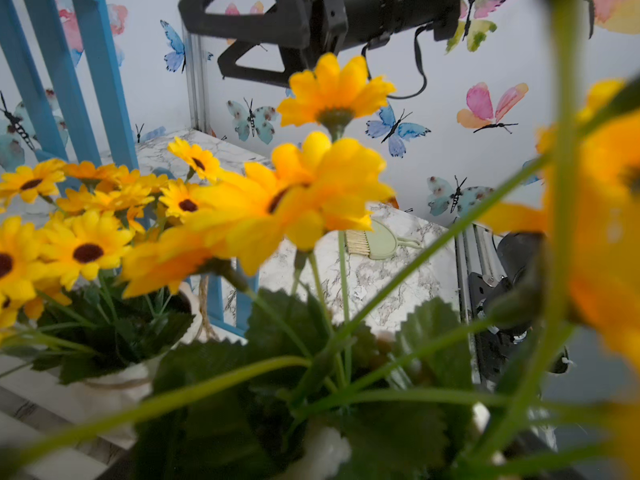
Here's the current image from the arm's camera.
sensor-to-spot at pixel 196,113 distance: 0.734 m
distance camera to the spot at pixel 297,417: 0.073 m
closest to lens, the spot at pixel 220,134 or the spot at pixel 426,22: The spot at pixel 426,22
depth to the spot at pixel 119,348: 0.177 m
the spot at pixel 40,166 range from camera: 0.170 m
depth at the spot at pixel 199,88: 0.708 m
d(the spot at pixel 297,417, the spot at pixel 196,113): 0.816 m
